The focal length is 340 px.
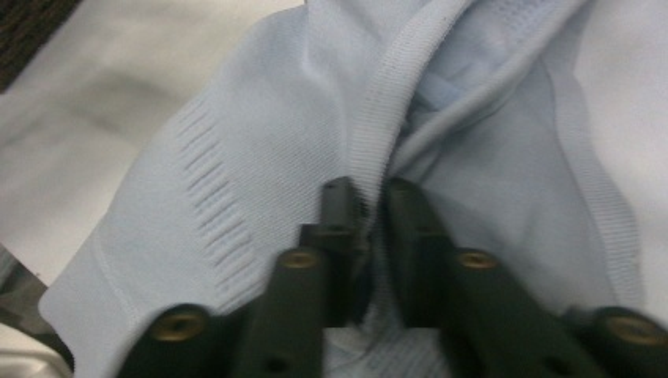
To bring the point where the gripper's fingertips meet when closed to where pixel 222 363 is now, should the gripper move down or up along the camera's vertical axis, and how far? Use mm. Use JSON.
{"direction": "down", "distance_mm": 23}

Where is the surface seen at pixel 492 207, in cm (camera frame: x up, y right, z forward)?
(-0.6, 5.6, 12.0)

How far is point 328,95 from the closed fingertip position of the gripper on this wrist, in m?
0.041

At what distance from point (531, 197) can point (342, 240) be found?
0.269ft

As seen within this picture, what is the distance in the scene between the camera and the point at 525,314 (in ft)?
0.181

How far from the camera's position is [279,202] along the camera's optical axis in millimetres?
112

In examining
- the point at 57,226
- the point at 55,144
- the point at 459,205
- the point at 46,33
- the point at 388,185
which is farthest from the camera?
the point at 46,33

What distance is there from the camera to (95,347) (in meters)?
0.160

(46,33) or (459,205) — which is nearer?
(459,205)

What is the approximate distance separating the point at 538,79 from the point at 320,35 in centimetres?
9.9

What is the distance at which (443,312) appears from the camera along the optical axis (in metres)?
0.073

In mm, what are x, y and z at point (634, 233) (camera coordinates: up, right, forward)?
(-16, 104, 117)

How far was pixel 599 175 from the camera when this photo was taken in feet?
0.404

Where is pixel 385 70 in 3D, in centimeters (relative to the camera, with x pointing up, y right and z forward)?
(3.5, 1.5, 10.2)

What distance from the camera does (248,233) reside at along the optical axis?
0.370ft

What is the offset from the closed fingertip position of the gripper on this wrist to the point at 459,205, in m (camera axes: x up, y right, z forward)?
(0.001, 0.035, 0.008)

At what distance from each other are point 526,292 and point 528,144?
0.302ft

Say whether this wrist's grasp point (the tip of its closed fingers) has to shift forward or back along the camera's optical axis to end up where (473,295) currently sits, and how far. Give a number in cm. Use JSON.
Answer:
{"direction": "back", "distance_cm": 5.3}

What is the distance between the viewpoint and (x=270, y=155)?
118 mm

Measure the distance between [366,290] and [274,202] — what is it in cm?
4.2

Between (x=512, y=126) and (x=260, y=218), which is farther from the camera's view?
(x=512, y=126)

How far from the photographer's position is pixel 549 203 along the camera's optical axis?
0.390 ft

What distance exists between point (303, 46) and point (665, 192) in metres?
0.148

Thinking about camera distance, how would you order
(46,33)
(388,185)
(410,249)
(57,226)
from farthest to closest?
(46,33), (57,226), (388,185), (410,249)

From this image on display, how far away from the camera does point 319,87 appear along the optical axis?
12.2 cm

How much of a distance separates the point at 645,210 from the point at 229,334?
0.152 m
